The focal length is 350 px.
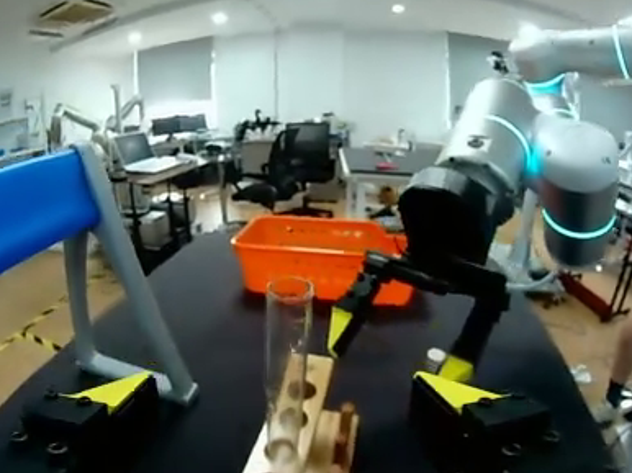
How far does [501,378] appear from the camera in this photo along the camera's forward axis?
361mm

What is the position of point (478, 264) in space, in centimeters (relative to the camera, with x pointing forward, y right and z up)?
(27.5, 14.0, -2.2)

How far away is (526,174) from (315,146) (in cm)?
311.9

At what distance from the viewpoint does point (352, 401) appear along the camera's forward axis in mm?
339

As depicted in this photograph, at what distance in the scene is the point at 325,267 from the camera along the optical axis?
510mm

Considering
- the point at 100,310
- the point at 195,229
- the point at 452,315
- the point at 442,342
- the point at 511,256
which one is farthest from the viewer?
the point at 195,229

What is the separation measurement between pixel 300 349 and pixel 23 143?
16.504 feet

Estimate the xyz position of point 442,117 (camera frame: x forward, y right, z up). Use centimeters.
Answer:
(477.8, 192.7, 179.2)

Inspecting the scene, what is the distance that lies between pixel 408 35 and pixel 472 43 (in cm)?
101.7

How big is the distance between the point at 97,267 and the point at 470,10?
4768 millimetres

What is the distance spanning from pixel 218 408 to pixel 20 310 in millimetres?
2258

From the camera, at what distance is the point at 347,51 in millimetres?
4634

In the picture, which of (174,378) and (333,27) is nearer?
(174,378)

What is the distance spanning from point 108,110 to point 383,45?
4517 millimetres

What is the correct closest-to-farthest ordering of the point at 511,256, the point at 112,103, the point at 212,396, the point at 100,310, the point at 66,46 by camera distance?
the point at 212,396
the point at 100,310
the point at 511,256
the point at 66,46
the point at 112,103

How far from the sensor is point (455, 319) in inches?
19.33

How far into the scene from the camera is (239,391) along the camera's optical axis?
0.345 m

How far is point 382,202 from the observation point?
400.9 centimetres

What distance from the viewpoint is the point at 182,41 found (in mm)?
4894

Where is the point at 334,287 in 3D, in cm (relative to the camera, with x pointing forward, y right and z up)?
(52.4, 2.9, -7.7)

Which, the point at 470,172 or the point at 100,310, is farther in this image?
the point at 100,310

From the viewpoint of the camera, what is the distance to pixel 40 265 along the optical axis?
2.249 meters

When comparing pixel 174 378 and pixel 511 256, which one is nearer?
pixel 174 378
